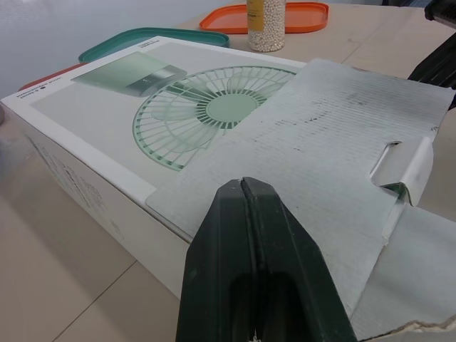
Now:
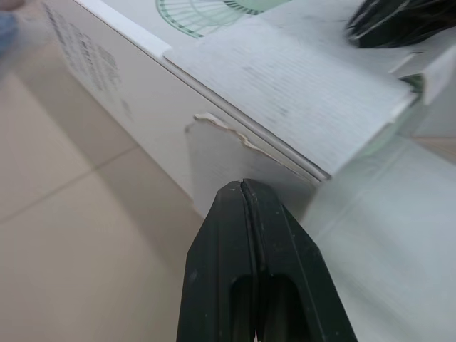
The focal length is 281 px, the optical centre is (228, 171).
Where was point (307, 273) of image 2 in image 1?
on the gripper
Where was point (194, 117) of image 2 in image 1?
hidden
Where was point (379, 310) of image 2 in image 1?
out of view
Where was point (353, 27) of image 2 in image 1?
moved
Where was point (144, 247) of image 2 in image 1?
out of view
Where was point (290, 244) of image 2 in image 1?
on the gripper
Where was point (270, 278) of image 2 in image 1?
on the gripper
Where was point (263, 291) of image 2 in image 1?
on the gripper
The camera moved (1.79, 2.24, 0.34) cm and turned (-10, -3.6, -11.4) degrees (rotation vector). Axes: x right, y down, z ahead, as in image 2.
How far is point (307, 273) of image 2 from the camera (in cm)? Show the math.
Same point in image 1: it moves with the camera, so can't triangulate
Depth by eye ≈ 5.8 cm
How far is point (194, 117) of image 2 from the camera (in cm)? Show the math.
Same point in image 1: hidden, so can't triangulate
Depth by eye ≈ 10.9 cm
